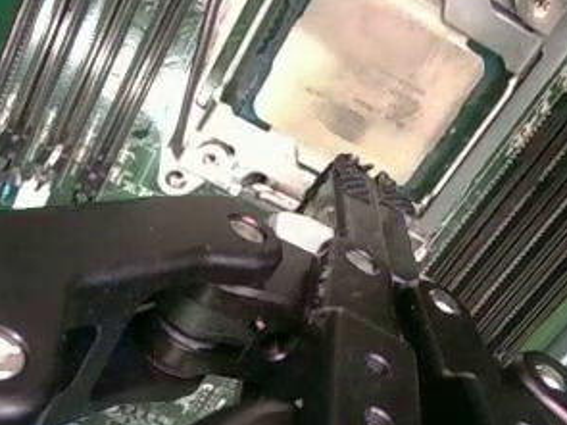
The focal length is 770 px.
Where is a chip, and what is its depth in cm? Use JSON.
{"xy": [369, 79], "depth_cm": 17.4}
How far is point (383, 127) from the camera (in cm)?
18.0
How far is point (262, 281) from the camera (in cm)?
11.4
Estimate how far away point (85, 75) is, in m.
0.180
